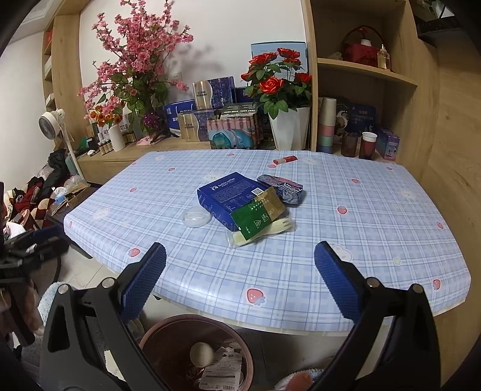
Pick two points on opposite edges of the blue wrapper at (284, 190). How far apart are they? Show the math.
Real size ~ 11.2 cm
Endpoints: (257, 179), (300, 197)
Size in the image = sqrt((300 - 257)**2 + (197 - 179)**2) = 47 px
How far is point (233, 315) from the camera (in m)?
0.234
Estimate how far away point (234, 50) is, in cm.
81.5
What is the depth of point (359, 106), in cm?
70.4
